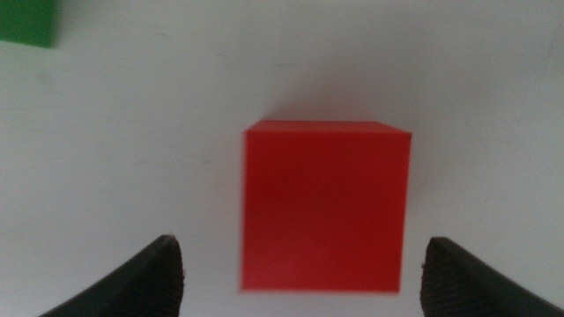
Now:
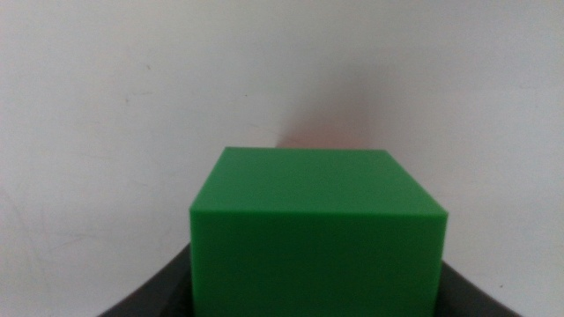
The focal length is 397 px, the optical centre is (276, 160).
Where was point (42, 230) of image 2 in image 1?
out of view
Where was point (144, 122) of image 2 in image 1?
out of view
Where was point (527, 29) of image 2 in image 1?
out of view
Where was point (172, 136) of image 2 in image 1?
out of view
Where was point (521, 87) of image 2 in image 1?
out of view
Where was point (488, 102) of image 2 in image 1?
out of view
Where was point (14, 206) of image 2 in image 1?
out of view
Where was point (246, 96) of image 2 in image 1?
out of view
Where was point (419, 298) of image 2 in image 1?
on the gripper
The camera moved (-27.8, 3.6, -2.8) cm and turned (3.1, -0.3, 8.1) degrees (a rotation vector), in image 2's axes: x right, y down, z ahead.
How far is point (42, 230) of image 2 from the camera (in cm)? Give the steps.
In image 1: out of view, so can't triangulate
Depth ≈ 20.5 cm
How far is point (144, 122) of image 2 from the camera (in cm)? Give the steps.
In image 1: out of view, so can't triangulate
Depth ≈ 20.0 cm
